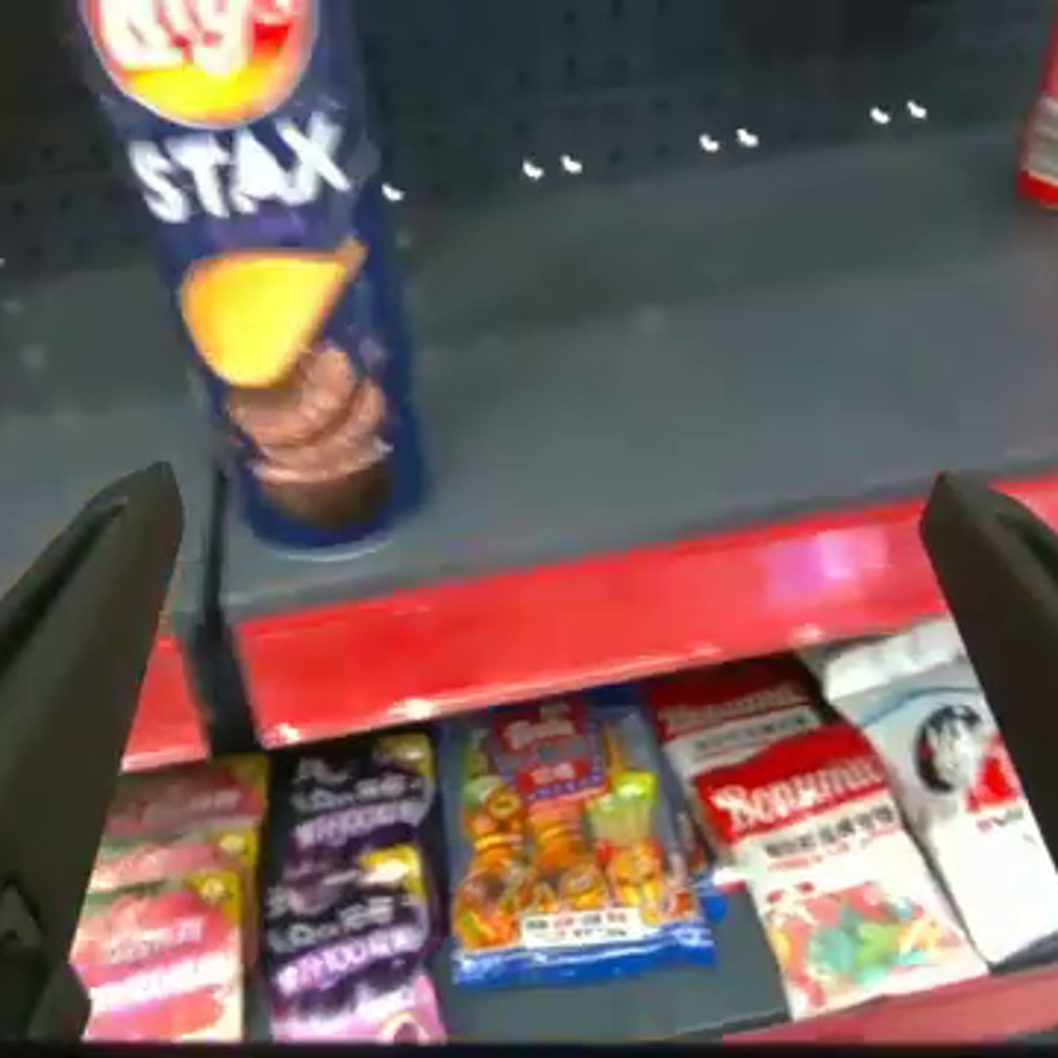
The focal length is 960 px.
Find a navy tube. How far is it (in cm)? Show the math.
Position in the image: (268, 280)
Endpoints: (170, 280), (392, 239)
Apparent size = √((392 − 170)² + (280 − 239)²) = 226 px
True size ≈ 6.1 cm
Distance from the camera = focal length × true size / apparent size = 960 × 6.1 / 226 = 25.9 cm
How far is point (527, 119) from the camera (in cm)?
51.3
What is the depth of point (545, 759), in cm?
69.6
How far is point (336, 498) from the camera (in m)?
0.295
